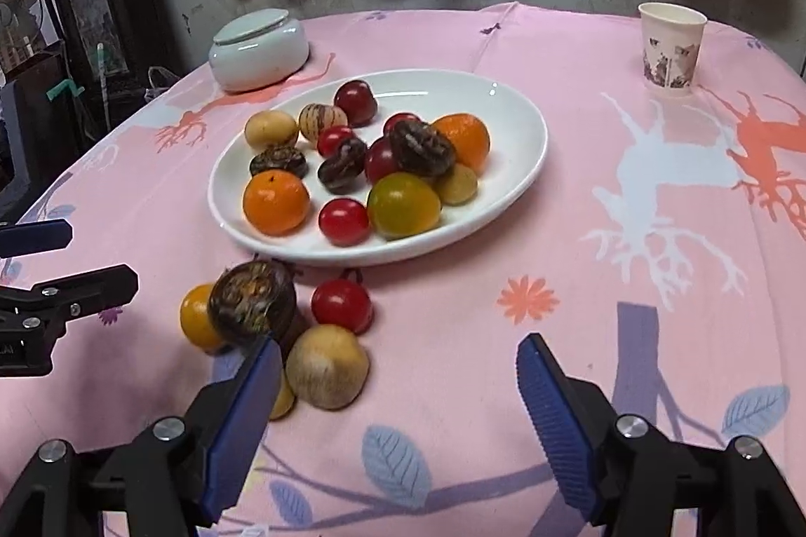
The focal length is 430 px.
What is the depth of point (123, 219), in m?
0.349
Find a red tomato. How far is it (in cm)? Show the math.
Position in the image: (343, 304)
Opposite edges: (312, 295), (374, 313)
Apparent span = √((374 − 312)² + (313 − 295)²) = 65 px
Real span ≈ 3.4 cm
Depth = focal length × real span / apparent span = 430 × 3.4 / 65 = 22.5 cm
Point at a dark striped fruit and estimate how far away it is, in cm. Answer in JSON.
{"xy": [252, 299], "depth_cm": 19.1}
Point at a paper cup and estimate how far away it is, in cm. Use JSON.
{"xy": [672, 47], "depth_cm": 32.1}
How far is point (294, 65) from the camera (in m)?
0.527
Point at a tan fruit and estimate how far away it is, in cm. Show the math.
Position in the image: (327, 365)
Opposite edges: (292, 348), (363, 385)
Apparent span = √((363 − 292)² + (385 − 348)²) = 80 px
Real span ≈ 3.8 cm
Depth = focal length × real span / apparent span = 430 × 3.8 / 80 = 20.4 cm
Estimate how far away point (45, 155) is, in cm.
142.0
